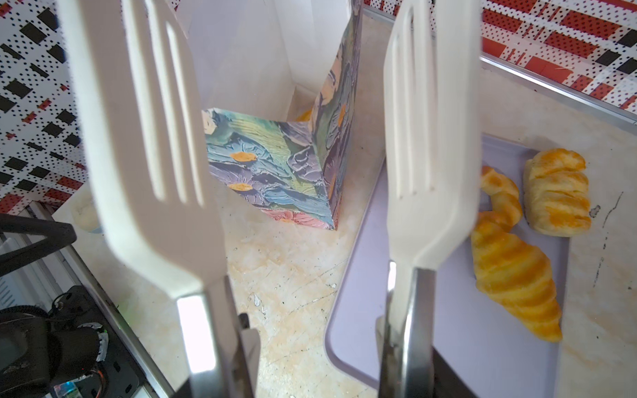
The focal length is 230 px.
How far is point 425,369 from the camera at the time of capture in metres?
0.06

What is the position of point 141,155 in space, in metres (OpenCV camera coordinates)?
(-0.038, -0.009, 0.050)

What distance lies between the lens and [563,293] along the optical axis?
0.30m

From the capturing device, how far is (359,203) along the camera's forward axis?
0.38 metres

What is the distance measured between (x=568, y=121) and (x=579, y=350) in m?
0.32

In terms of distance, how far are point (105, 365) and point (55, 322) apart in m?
0.11

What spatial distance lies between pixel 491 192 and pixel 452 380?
1.160 feet

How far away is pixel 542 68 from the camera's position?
1.401ft

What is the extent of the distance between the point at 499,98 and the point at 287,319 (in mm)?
493

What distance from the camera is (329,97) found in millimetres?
138

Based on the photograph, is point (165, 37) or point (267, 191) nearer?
point (165, 37)

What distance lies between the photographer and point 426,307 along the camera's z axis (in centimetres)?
6.5

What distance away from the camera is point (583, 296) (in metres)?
0.30

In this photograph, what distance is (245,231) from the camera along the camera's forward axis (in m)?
0.39

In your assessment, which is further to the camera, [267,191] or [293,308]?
[293,308]

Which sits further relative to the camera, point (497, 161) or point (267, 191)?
point (497, 161)

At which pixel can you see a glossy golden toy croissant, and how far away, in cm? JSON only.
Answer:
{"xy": [513, 276], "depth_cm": 26.9}

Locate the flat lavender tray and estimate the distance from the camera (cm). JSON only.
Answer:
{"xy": [471, 341], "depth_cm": 30.3}

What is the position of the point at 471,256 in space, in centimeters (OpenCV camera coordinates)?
(21.7, 7.6, 33.1)
